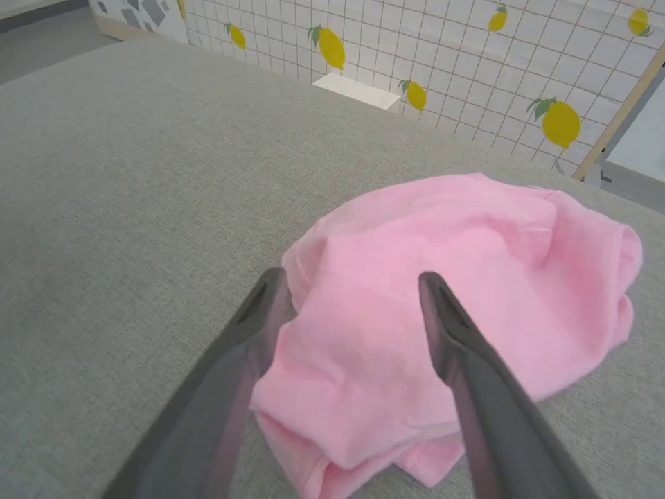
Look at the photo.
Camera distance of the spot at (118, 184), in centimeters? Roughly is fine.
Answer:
28 cm
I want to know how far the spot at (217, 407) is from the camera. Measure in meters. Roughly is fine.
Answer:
0.07 m
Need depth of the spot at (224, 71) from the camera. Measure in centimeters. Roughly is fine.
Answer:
44 cm
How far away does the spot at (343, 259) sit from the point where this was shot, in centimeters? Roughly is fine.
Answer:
15 cm
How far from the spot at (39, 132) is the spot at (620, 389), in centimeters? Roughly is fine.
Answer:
51 cm
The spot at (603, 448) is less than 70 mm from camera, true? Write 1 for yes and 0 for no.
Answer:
0
